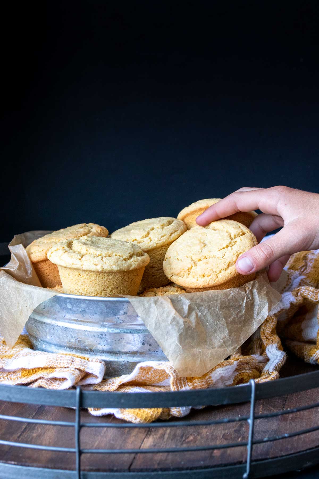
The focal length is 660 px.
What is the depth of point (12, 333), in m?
0.54
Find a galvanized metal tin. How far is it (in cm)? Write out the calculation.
Position in the image: (93, 331)
Edge pixels: (30, 316), (162, 351)
Size in pixels = √((162 − 30)² + (351 − 316)²) = 137 px
Real size ≈ 10.6 cm
Depth = focal length × real size ÷ size in pixels = 660 × 10.6 ÷ 137 = 51.1 cm
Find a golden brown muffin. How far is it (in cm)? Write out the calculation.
Position in the image: (99, 265)
Edge pixels: (49, 259), (143, 270)
Size in pixels = √((143 − 49)² + (270 − 259)²) = 95 px
Real size ≈ 7.6 cm
Depth = focal length × real size ÷ size in pixels = 660 × 7.6 ÷ 95 = 52.8 cm
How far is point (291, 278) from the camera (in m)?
0.66
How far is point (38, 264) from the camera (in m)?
0.60
